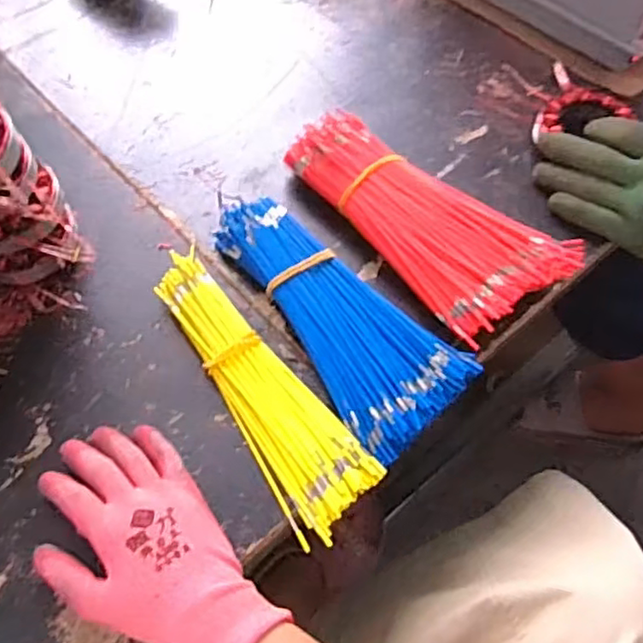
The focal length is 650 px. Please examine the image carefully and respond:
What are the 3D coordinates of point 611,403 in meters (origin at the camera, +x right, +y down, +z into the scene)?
(0.430, 0.122, 0.992)

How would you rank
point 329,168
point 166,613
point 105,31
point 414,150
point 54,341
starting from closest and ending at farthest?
point 166,613
point 54,341
point 329,168
point 414,150
point 105,31

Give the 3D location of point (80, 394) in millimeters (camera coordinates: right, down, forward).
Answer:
(-184, 56, 487)

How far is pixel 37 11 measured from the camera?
2.456 feet

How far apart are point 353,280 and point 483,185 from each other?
7.10 inches

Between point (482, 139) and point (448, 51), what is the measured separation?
0.442ft

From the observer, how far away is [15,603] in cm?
40.1

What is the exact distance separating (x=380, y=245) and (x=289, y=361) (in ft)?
0.418

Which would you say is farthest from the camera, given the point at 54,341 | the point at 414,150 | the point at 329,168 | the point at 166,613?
the point at 414,150

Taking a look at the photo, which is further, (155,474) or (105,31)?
(105,31)

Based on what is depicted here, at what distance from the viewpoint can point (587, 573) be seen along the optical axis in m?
0.439

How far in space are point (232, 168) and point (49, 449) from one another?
0.994ft

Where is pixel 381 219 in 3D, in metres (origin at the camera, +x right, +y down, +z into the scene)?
(0.049, -0.084, 0.542)

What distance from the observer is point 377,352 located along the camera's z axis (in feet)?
1.605

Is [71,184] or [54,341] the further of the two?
[71,184]

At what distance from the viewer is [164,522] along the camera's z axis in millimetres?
397

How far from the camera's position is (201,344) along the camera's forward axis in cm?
49.6

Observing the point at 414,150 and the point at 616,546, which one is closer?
the point at 616,546

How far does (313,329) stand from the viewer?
1.634 feet

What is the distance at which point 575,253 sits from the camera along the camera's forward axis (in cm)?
52.0

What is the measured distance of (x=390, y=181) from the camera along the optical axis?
0.546 m

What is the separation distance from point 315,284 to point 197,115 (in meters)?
0.253

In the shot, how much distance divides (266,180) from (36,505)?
0.343 m
